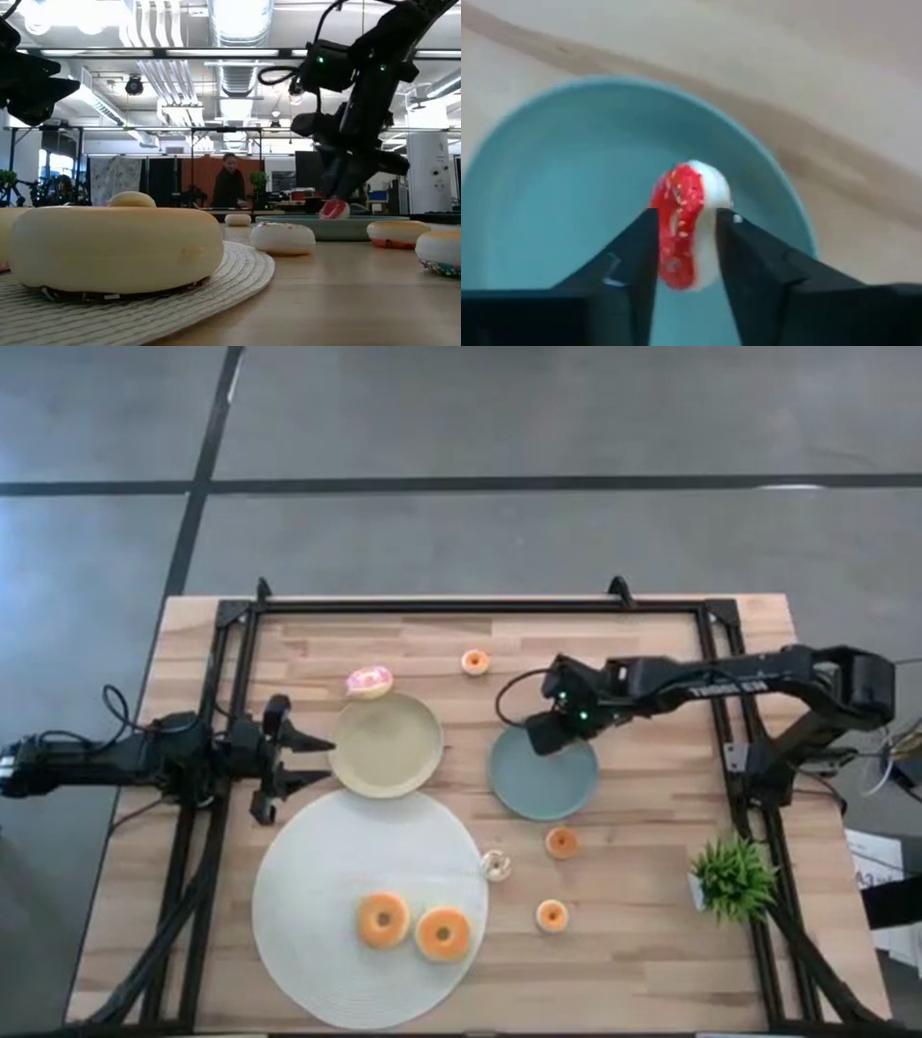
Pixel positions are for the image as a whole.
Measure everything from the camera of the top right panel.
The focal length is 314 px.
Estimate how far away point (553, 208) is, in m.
0.17
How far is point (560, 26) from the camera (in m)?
0.16
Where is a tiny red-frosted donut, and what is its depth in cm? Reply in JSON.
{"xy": [683, 226], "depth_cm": 10.4}
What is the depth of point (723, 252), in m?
0.09
